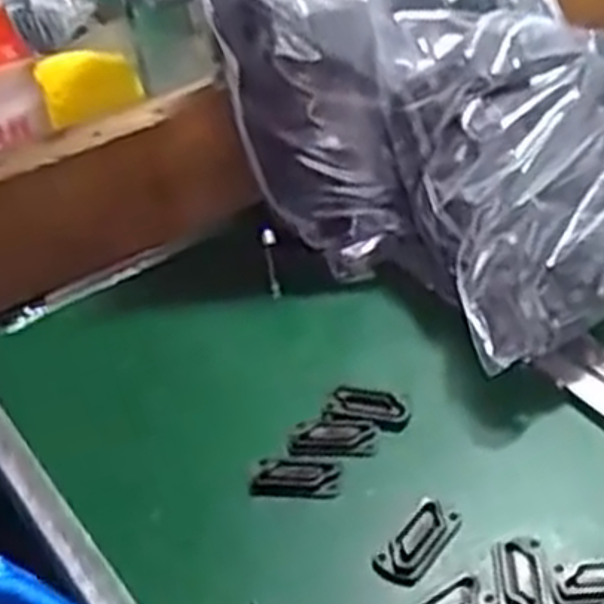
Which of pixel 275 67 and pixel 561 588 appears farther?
pixel 275 67

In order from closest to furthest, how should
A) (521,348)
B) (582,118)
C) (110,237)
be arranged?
(521,348) → (582,118) → (110,237)

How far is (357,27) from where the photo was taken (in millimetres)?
630

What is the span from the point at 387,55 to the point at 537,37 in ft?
0.30

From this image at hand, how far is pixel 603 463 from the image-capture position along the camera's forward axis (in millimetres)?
528

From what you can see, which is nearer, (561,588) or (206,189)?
(561,588)

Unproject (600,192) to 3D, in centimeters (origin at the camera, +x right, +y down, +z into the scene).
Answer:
(16.6, -6.1, 58.1)

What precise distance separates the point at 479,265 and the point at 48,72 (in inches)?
12.90

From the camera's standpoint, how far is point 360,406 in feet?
1.88

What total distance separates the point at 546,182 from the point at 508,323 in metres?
0.09

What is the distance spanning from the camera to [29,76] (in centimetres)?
65.9

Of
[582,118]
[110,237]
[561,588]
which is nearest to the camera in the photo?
[561,588]

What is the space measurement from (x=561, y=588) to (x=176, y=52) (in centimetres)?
53.2

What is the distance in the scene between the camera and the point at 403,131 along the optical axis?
649mm

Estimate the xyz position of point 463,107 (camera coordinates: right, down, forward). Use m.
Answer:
(0.094, -0.112, 0.613)

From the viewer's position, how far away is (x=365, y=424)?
565 millimetres

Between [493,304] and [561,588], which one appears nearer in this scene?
[561,588]

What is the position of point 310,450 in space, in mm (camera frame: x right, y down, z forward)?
(5, 77, 552)

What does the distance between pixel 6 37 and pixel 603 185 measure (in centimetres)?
35.8

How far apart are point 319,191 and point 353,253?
46mm

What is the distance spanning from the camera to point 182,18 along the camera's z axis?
2.381 ft

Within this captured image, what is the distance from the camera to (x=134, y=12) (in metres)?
0.71

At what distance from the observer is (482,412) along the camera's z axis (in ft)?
1.84
